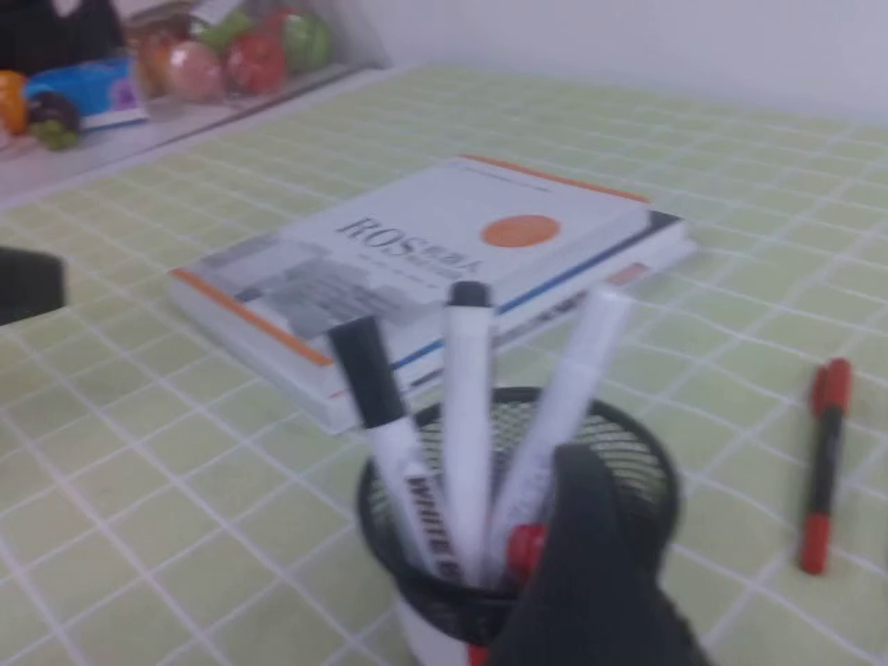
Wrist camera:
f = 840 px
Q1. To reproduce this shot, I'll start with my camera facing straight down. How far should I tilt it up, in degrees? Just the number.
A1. 60

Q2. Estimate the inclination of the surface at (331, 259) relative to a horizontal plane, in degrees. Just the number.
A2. 1

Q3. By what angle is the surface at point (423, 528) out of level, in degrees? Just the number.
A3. 60

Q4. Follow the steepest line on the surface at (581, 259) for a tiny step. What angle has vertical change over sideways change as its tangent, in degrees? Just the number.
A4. 75

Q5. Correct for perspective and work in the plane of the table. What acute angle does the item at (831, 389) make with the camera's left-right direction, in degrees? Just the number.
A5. 64

